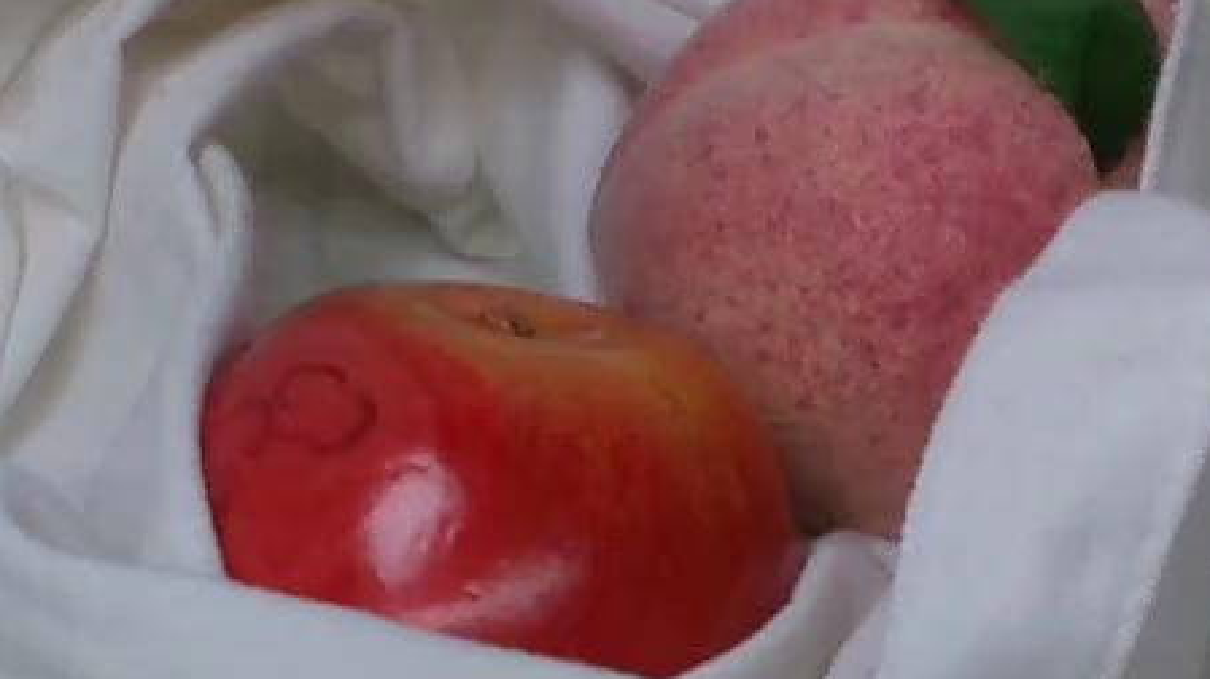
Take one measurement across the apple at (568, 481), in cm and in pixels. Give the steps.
Physical span: about 6.9 cm
Opposite edges: (206, 398), (802, 535)
Span in pixels = sqrt((802 - 206)^2 + (535 - 398)^2) = 612 px
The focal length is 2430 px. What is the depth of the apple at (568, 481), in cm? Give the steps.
Depth = focal length * physical span / span in pixels = 2430 * 6.9 / 612 = 27.4 cm
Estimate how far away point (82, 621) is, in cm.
23.4
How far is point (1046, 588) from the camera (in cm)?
22.7
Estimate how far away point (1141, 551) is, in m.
0.23
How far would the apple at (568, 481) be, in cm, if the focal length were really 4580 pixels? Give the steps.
Depth = focal length * physical span / span in pixels = 4580 * 6.9 / 612 = 51.6 cm
